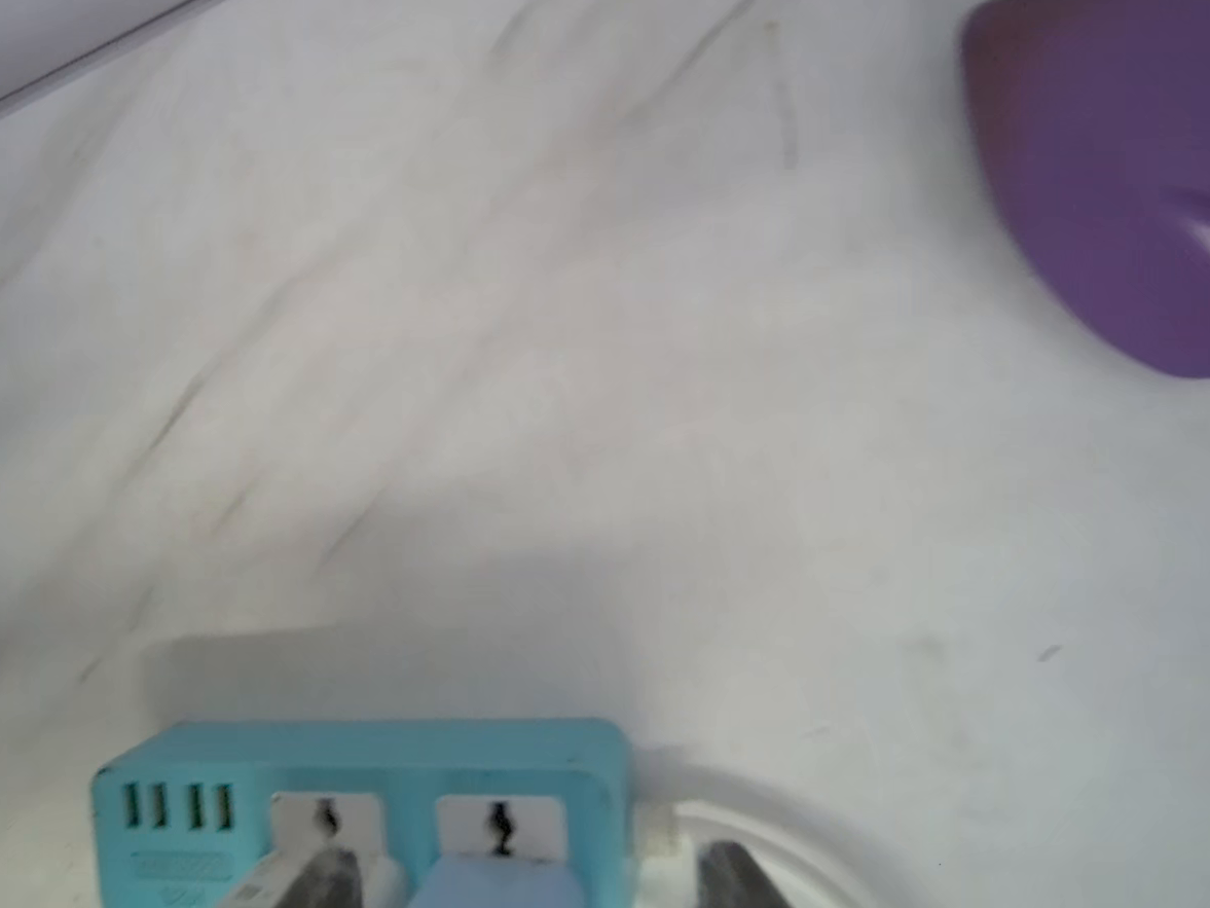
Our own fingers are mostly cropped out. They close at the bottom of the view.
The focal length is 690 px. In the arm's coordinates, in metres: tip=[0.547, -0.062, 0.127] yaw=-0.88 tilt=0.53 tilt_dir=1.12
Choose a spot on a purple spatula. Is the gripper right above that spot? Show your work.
Purple spatula: pixel (1169, 187)
Going straight down, the gripper lands at: (613, 685)
Gap right in the picture ≈ 0.125 m
Gap up in the picture ≈ 0.115 m
Picture right, in the arm's axes = (cos(yaw), sin(yaw)) = (cos(-0.88), sin(-0.88)) = (0.637, -0.771)
Picture up, in the arm's axes = (-sin(yaw), cos(yaw)) = (0.771, 0.637)
Move = gap right · picture right + gap up · picture up = 0.125 · (0.637, -0.771) + 0.115 · (0.771, 0.637) = (0.168, -0.023) m
Goal = tip + move = (0.547, -0.062) + (0.168, -0.023) = (0.715, -0.085) m
Length of the move = √(0.168² + (-0.023)²) = 0.170 m
Lined up (within 0.02 m)? 0.170 ≥ 0.02, so no
